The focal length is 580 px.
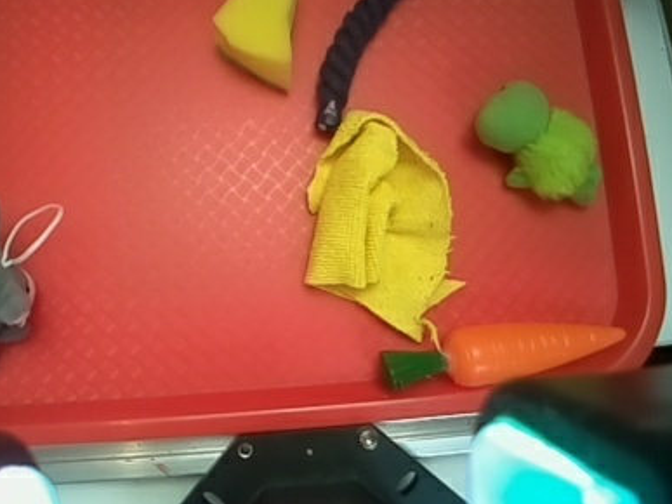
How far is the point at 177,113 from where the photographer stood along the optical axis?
29.6 cm

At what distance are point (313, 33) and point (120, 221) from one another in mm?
143

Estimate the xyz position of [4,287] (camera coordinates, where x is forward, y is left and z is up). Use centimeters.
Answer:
(25.6, 15.7, -1.7)

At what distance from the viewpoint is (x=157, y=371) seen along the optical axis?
0.921 feet

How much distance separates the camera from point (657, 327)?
0.301 meters

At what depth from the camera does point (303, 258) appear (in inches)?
11.65

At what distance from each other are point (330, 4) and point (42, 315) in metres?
0.224

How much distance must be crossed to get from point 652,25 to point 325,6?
0.191 m

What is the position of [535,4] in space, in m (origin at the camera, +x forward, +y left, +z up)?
(0.327, -0.112, 0.138)

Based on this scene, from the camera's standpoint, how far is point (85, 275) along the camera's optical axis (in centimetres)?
28.1

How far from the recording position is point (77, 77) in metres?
0.291

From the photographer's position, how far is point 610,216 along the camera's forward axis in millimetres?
320

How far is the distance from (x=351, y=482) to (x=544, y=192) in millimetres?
173

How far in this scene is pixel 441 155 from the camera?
0.312 meters

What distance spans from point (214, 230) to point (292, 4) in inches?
4.76

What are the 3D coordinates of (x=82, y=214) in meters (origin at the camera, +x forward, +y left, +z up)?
(0.284, 0.130, 0.020)

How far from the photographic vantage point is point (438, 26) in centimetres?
31.8

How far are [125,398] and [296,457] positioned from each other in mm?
90
